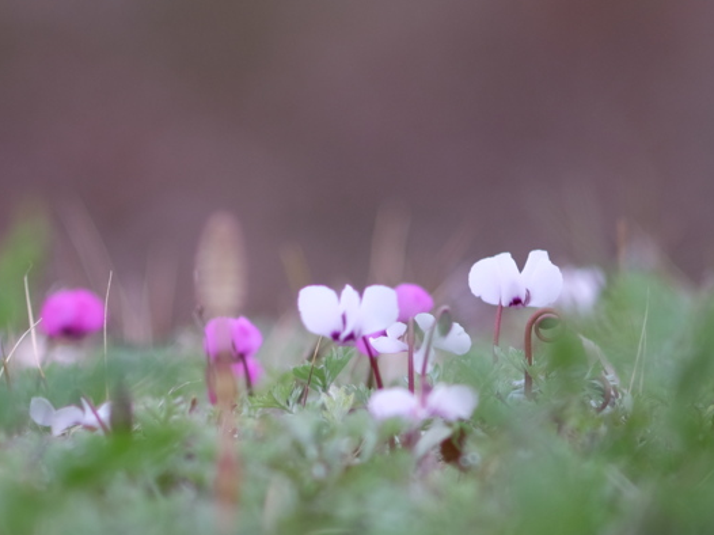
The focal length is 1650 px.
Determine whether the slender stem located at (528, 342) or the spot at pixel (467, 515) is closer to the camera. The spot at pixel (467, 515)
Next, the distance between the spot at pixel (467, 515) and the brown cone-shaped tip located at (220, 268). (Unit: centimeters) Approximately 6.3 cm
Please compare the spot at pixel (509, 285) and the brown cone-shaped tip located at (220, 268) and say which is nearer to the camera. The brown cone-shaped tip located at (220, 268)
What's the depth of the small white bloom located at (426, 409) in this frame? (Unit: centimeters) Approximately 33.7 cm
